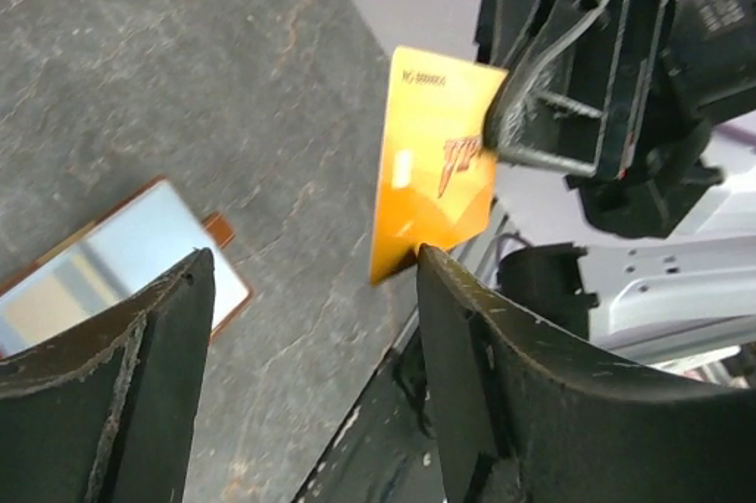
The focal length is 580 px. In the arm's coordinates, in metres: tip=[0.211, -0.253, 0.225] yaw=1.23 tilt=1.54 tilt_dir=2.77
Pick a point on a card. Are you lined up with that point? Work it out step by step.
Card: at (439, 166)
Spot straight below the gripper: (314, 266)
Offset right in the picture ~ 0.016 m
Offset up in the picture ~ 0.024 m
Picture right, in the arm's axes = (cos(yaw), sin(yaw)) = (cos(1.23), sin(1.23)) = (0.334, 0.942)
Picture up, in the arm's axes = (-sin(yaw), cos(yaw)) = (-0.942, 0.334)
Move = offset right * picture right + offset up * picture up = 0.016 * (0.334, 0.942) + 0.024 * (-0.942, 0.334) = (-0.017, 0.023) m
Target = tip + move = (0.211, -0.253) + (-0.017, 0.023) = (0.194, -0.230) m
Distance to move = sqrt((-0.017)**2 + 0.023**2) = 0.029 m
Lined up (within 0.02 m)? 0.029 >= 0.02, so no
